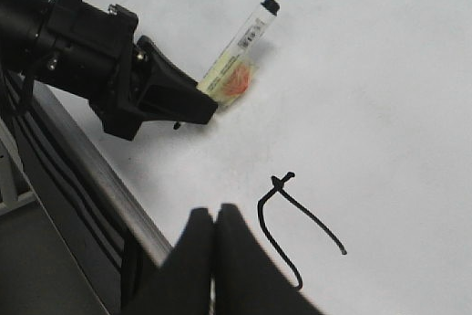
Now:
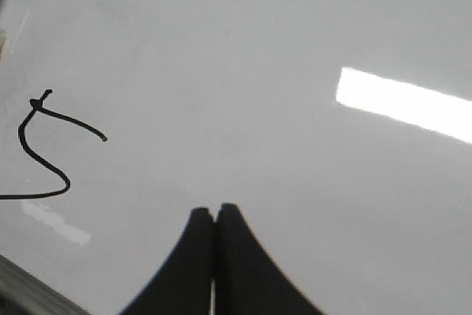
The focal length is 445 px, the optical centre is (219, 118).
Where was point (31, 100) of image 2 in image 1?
[272, 177]
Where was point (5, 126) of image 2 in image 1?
[245, 195]
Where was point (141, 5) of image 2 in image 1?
[411, 106]
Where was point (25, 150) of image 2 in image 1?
[262, 228]
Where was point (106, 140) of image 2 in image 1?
[345, 253]
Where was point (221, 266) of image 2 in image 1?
on the gripper
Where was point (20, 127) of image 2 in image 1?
[259, 202]
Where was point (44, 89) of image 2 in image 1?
[286, 170]
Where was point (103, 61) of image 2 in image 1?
[355, 161]
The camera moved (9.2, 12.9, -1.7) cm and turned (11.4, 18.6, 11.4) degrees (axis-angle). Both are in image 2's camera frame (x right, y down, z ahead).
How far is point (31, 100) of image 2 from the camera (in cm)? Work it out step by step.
Match in image 1: (272, 177)
Lens distortion: small
With the camera's turn undone = (272, 177) rotated by (-11.4, -18.6, -11.4) degrees = (146, 274)
Shift in y = 274 - 100 = 174 px
Pixels from centre = 274 - 118 = 156 px
Depth = (focal length × move down - pixels from centre × move ahead) / shift = (445 × 12.9 - 156 × (-1.7)) / 174 = (5740.5 - (-265.2)) / 174 = 6005.7 / 174 = 34.5 cm
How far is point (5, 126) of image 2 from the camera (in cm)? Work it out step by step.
Match in image 1: (245, 195)
Lens distortion: small
With the camera's turn undone = (245, 195) rotated by (-11.4, -18.6, -11.4) degrees = (121, 303)
Shift in y = 303 - 126 = 177 px
Pixels from centre = 303 - 118 = 185 px
Depth = (focal length × move down - pixels from centre × move ahead) / shift = (445 × 12.9 - 185 × (-1.7)) / 177 = (5740.5 - (-314.5)) / 177 = 6055 / 177 = 34.2 cm
